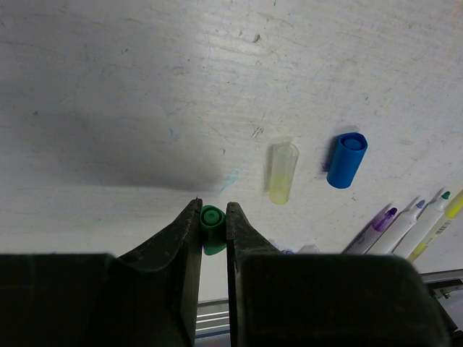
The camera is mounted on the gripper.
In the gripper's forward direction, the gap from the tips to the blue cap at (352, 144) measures 28 mm.
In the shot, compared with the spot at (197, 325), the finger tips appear higher.
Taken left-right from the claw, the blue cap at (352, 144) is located 73 mm to the right.
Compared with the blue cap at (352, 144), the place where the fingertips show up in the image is lower.
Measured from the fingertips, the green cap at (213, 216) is 13 mm away.
